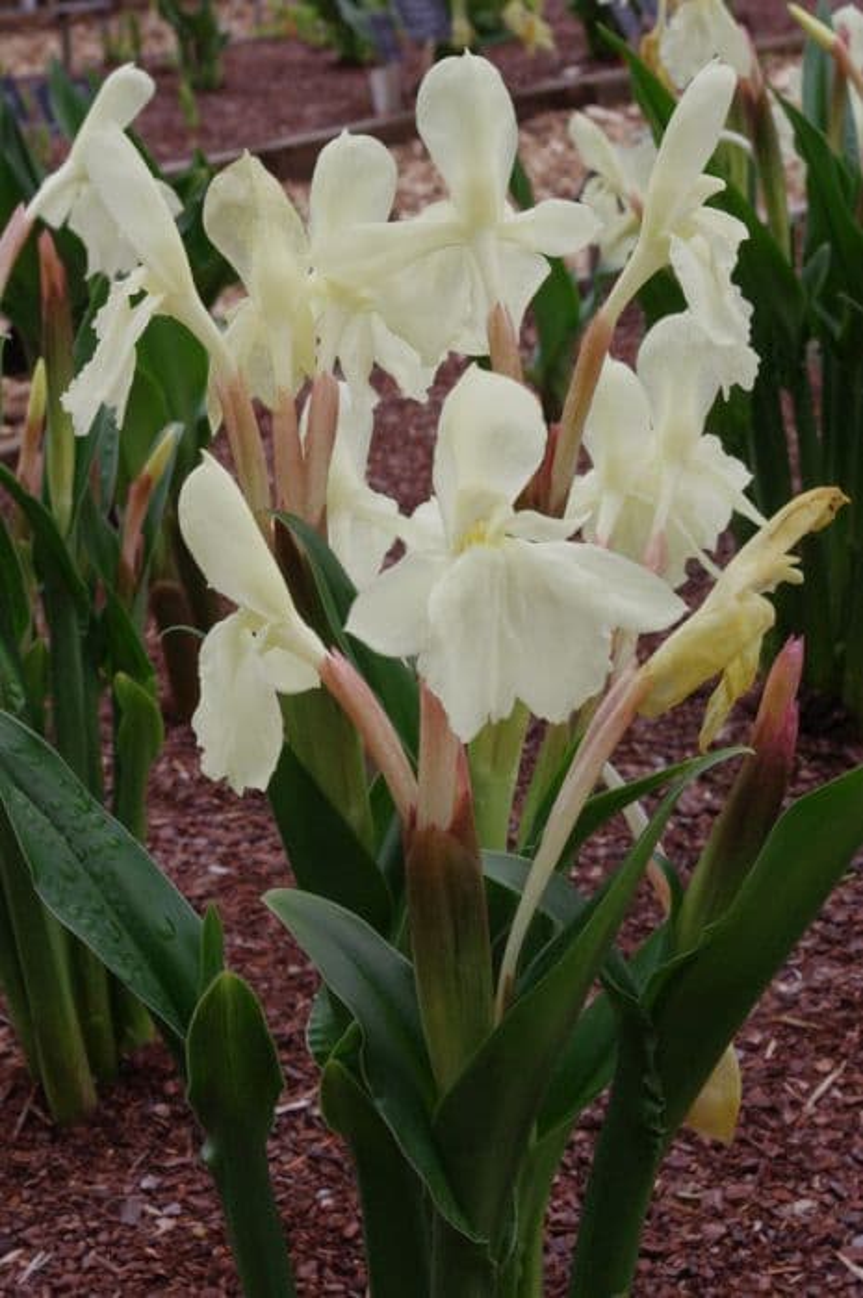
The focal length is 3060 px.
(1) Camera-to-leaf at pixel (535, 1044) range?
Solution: 0.735 m
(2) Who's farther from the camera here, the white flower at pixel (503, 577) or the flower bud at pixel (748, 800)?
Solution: the flower bud
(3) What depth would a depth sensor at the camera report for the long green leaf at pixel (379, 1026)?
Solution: 0.765 m
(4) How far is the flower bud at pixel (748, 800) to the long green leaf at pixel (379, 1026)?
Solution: 0.109 m
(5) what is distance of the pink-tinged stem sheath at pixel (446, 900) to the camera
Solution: 0.731 m
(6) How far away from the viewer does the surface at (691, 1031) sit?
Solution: 0.780 m
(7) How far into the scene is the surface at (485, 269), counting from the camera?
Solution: 0.759 m
